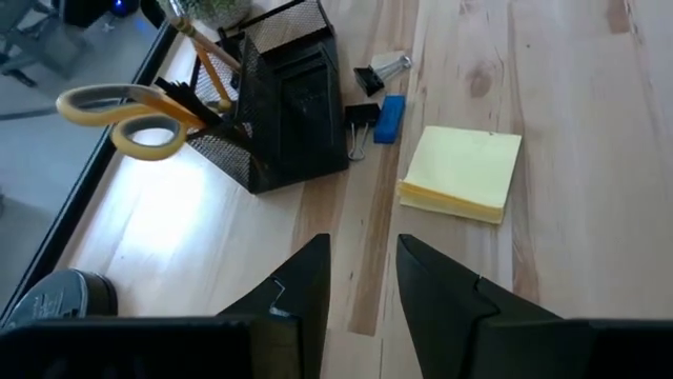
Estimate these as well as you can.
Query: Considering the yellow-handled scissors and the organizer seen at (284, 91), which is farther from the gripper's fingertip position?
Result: organizer
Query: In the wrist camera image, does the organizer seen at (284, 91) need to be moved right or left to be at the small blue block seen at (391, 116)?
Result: right
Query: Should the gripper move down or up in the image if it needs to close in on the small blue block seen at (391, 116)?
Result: up
